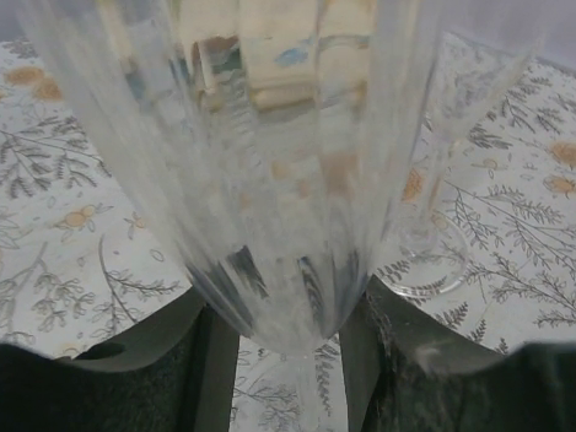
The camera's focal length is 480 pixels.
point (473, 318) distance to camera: 25.2 cm.
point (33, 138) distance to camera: 34.9 cm.
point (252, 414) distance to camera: 21.8 cm.
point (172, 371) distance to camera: 6.8 cm.
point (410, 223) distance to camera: 29.6 cm.
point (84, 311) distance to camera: 25.2 cm.
